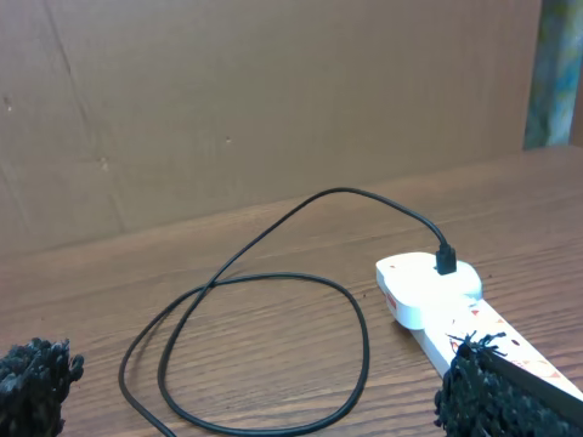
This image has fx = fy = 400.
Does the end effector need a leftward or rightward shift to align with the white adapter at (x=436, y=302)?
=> right
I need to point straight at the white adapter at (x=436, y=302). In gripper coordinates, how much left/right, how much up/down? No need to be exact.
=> 130 millimeters to the right; 110 millimeters down
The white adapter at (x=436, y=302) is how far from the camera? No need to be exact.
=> 294 millimeters
